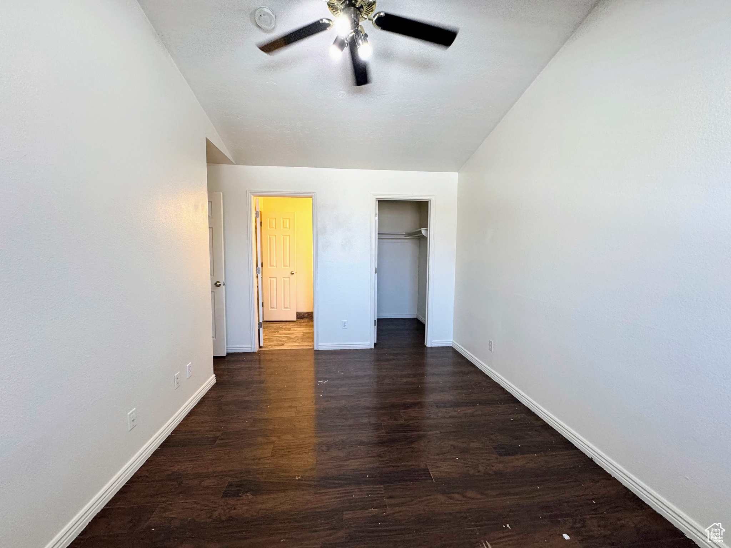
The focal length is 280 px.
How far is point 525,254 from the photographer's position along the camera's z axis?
232cm

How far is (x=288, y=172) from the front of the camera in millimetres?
3348

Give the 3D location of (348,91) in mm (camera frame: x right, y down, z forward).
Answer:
(-145, -1523, 2299)

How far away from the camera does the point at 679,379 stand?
1319 mm

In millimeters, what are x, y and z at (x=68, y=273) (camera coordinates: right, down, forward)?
(-1328, -4, 1229)

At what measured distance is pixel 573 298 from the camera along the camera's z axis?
188 cm

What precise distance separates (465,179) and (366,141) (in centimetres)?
133

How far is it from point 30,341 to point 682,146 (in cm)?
295

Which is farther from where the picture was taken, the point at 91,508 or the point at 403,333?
the point at 403,333

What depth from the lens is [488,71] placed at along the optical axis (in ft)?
6.91

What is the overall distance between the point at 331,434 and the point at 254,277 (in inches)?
85.2

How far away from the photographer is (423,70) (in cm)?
210

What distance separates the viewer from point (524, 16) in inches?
68.4

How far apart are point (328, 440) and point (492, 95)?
3.01 m

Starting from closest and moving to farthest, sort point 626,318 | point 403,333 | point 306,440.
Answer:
point 626,318
point 306,440
point 403,333

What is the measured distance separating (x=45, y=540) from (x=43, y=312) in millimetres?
937

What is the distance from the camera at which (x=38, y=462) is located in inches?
43.3

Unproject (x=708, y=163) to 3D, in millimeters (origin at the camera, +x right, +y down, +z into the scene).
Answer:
(1521, -488, 1219)

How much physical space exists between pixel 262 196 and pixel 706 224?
3.58 m

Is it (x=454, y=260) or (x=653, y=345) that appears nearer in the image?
(x=653, y=345)

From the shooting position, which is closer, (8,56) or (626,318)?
(8,56)

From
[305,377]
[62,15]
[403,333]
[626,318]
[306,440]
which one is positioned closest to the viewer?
[62,15]

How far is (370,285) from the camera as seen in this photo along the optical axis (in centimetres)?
359
